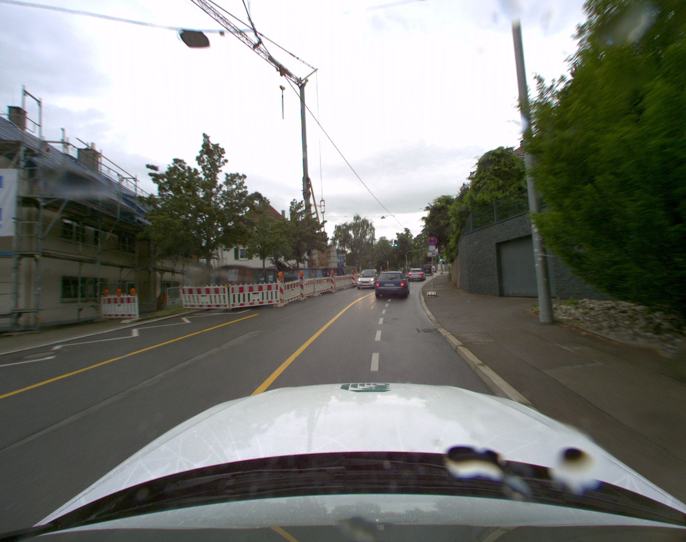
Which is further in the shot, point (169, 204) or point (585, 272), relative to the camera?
point (169, 204)

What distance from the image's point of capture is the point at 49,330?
1165 cm

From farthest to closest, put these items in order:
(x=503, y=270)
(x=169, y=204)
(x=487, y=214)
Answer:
(x=487, y=214) > (x=169, y=204) > (x=503, y=270)

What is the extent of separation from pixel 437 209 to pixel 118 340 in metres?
22.3

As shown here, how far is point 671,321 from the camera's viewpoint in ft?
16.0

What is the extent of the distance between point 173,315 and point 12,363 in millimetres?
5972

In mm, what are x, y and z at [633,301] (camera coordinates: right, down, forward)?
(5079, 518, 4920)

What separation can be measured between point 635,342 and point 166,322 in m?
12.2

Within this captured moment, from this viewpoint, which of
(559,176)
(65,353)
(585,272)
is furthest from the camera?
(65,353)

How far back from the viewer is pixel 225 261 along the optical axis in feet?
125

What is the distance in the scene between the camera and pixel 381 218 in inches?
1312

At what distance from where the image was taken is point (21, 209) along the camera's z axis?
11.5 m

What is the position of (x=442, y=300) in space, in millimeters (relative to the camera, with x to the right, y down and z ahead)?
(4269, 1229, 12568)

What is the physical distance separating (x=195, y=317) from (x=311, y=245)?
15.7 m

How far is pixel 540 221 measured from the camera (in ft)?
18.9

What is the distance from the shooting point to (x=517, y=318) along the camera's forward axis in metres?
7.26

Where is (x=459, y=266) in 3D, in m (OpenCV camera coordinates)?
(7.44, -0.27, 18.66)

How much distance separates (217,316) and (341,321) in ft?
16.1

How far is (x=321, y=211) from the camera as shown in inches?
1324

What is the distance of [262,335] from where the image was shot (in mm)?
7455

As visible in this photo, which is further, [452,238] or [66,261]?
[452,238]

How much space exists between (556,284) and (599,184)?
20.8 feet
